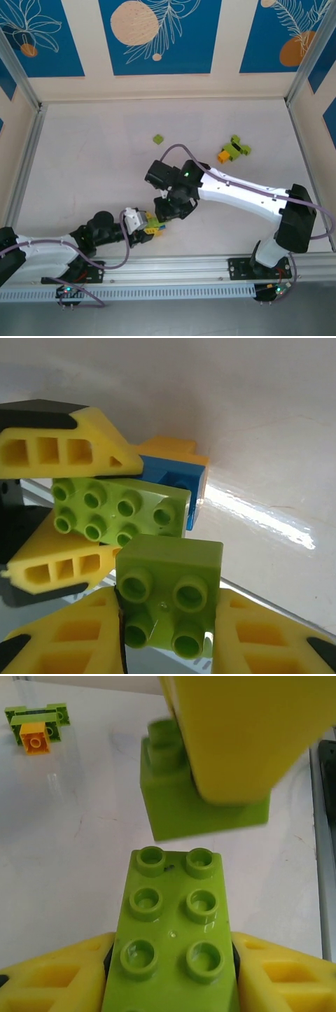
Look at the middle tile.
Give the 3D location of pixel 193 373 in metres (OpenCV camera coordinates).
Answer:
(0.017, -0.090, 0.186)

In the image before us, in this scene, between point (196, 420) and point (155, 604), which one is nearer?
point (155, 604)

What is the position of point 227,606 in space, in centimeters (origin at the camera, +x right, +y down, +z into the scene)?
(1.7, 2.9, 7.9)

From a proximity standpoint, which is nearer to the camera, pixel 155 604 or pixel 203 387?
pixel 155 604

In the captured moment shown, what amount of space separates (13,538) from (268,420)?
0.170 metres

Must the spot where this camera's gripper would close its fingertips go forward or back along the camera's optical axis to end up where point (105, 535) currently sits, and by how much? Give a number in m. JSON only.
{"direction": "forward", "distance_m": 0.032}

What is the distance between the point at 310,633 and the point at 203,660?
0.901ft

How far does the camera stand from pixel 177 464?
0.142m

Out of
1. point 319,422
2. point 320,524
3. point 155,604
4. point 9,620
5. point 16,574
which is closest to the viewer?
point 155,604

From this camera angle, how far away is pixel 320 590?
8.92 inches

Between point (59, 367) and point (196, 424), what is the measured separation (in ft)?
0.382

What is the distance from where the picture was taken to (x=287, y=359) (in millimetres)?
169

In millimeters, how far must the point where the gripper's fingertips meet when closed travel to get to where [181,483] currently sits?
61

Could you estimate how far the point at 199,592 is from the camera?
0.079m

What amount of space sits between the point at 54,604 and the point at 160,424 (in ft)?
0.855

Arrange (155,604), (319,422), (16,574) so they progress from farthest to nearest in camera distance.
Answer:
(319,422)
(16,574)
(155,604)

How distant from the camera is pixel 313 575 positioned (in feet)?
0.731

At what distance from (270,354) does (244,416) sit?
0.128 ft

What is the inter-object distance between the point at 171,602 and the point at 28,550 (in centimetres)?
8.0

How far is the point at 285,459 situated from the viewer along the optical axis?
0.633 feet

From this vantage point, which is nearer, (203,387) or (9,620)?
(203,387)

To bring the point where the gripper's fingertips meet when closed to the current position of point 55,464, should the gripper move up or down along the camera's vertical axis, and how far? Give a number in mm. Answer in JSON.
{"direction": "up", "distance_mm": 50}

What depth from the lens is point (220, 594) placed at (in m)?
0.086

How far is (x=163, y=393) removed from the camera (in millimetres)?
197

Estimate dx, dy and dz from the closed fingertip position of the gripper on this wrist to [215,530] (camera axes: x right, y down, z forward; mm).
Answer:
(39, -13, 137)

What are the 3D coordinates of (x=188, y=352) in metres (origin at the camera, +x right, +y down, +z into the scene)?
(0.014, -0.102, 0.182)

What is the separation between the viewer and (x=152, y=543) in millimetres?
91
